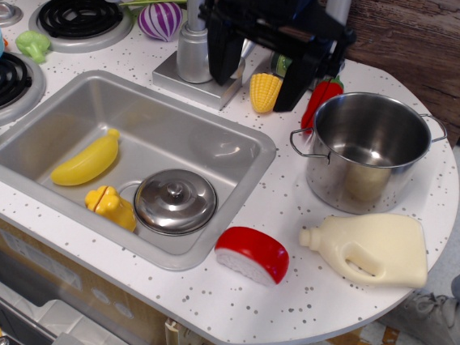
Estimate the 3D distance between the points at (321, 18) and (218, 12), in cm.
6.5
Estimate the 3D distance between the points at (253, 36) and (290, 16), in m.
0.035
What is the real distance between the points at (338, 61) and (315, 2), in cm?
4.2
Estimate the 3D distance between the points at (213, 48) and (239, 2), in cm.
3.9
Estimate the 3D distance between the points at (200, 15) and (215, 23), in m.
0.020
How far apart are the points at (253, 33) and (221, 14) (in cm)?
2.4
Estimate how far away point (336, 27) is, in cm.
29.5
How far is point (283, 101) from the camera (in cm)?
32.7
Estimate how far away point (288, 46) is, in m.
0.310
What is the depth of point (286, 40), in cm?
31.1
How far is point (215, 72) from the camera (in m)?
0.345
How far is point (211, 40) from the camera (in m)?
0.327
